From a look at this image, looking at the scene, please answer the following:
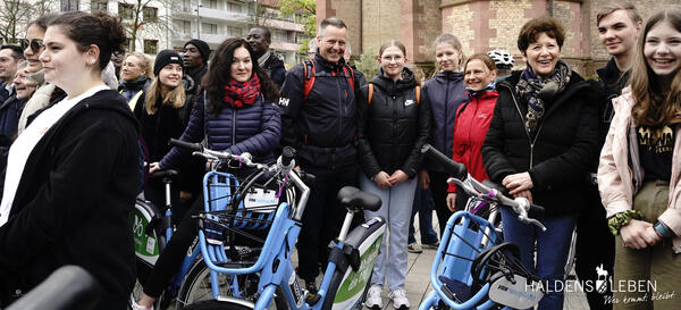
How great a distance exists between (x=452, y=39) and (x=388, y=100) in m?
1.09

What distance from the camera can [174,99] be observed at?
205 inches

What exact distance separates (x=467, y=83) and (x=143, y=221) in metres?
2.81

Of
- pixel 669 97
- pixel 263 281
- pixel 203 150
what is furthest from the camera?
pixel 203 150

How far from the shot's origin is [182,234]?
389 cm

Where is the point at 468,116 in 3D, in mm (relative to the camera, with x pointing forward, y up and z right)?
(4652, 318, 1054)

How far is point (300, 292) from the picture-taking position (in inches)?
136

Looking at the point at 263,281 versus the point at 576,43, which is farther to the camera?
the point at 576,43

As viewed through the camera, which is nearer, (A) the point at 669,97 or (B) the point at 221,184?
(A) the point at 669,97

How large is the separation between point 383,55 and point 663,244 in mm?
2797

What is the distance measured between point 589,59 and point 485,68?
16.3 meters

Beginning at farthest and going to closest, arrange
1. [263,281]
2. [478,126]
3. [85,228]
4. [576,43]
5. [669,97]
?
[576,43], [478,126], [263,281], [669,97], [85,228]

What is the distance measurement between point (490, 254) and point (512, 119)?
1.31 metres

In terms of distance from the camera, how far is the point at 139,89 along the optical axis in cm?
573

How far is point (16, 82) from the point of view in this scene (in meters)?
4.99

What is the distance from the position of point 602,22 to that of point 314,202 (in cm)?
259

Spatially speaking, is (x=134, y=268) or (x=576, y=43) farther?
(x=576, y=43)

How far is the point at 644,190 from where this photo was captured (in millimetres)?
2686

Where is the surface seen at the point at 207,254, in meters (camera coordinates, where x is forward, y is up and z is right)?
(3.18, -0.56, -0.75)

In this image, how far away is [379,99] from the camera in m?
4.78

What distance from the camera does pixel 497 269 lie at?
2576 millimetres

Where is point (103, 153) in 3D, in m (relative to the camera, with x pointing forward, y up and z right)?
(2.10, 0.00, -0.88)

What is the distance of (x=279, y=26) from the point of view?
76.4 m
